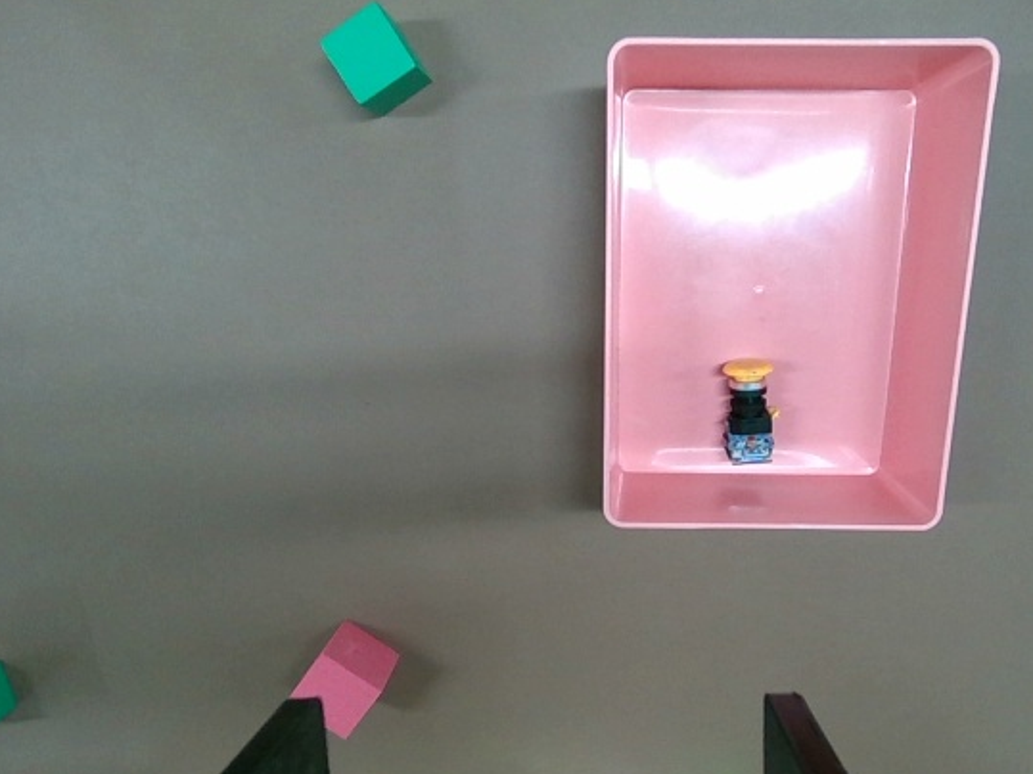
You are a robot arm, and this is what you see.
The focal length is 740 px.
**Question:** Can you estimate how wide the green cube located at (370,54) actually is? (Unit: m)
**Answer:** About 0.051m

**Question:** What's the distance to the pink bin from the camera position? (Unit: m)
**Answer:** About 0.561m

